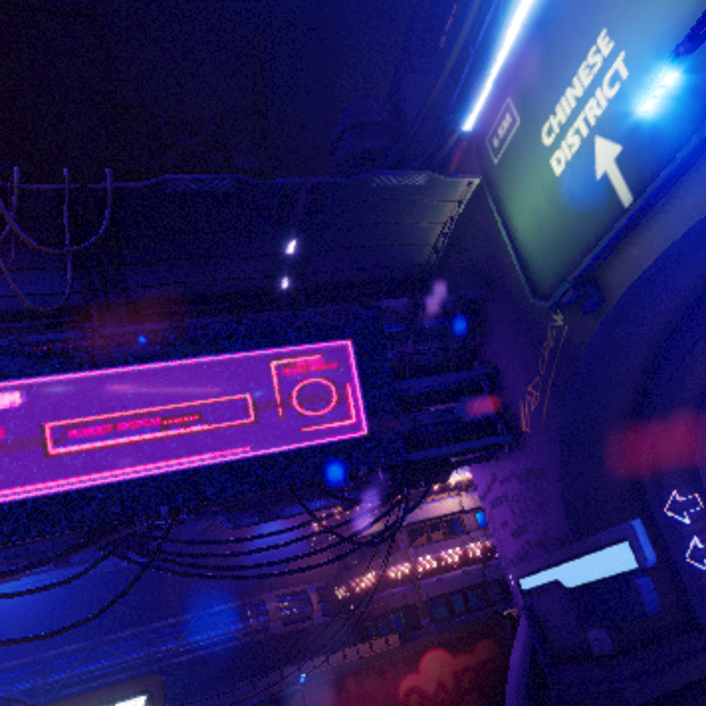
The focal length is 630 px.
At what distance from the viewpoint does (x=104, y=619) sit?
5266 cm

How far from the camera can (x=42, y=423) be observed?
14.8m

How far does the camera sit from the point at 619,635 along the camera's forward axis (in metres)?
15.3

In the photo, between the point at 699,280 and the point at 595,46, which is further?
the point at 699,280

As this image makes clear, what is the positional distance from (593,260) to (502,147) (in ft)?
15.2

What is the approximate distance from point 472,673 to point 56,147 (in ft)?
208

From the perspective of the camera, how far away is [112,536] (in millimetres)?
15420

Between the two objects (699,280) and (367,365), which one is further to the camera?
(367,365)

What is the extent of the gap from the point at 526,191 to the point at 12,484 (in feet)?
44.8

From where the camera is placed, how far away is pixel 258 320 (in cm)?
1661

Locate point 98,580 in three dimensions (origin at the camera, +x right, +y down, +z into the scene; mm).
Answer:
(-21050, 19125, 54067)

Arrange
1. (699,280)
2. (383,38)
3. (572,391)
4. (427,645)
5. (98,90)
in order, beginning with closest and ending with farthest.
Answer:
(699,280) < (572,391) < (427,645) < (98,90) < (383,38)

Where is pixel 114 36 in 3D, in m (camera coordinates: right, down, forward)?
(-24.59, -32.87, 70.98)

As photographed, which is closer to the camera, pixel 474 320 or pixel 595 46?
pixel 595 46

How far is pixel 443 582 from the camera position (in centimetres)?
3835

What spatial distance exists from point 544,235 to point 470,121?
3.94 meters

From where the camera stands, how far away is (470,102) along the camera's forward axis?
15.9 metres

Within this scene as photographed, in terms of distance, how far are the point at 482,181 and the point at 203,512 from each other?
11.3 metres

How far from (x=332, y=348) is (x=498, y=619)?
28050 mm

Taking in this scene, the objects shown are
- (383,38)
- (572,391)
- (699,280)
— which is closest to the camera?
(699,280)

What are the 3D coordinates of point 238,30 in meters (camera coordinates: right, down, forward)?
(-12.15, -35.25, 73.47)

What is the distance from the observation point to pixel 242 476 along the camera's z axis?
15.8m

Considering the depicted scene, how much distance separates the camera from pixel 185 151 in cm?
7845
